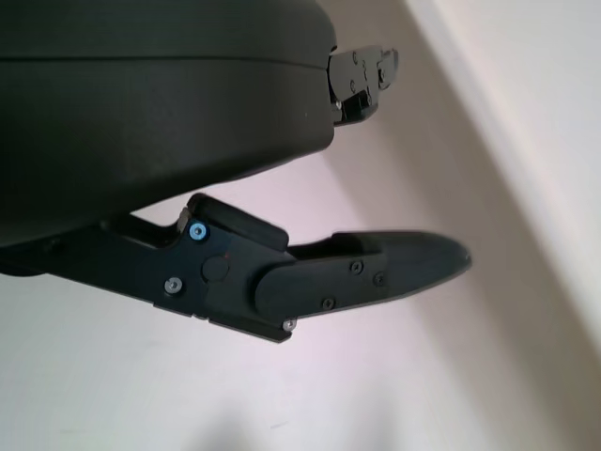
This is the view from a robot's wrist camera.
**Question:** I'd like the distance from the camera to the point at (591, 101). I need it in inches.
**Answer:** 12.7 inches

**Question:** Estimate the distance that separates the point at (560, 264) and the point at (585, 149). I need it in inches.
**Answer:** 4.2 inches

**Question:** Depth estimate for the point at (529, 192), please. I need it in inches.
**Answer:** 13.7 inches

